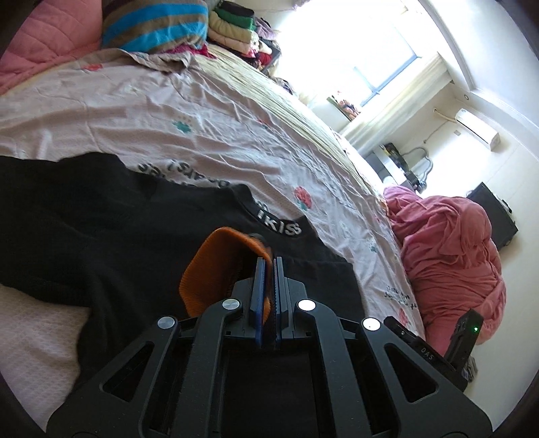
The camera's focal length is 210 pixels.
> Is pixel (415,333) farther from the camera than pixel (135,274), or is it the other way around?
pixel (415,333)
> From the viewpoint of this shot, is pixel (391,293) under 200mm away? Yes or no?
no
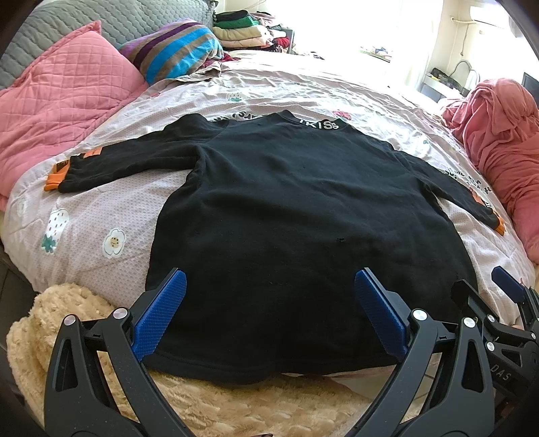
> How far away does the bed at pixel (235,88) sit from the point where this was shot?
555mm
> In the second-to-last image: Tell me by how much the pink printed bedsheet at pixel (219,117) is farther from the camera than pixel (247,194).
122mm
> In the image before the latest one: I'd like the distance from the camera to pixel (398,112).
2322mm
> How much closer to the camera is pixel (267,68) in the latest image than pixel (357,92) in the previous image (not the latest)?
1736mm
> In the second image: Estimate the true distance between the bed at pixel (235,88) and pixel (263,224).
542mm
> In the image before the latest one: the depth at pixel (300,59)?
2105mm
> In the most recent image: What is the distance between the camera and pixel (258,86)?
569mm
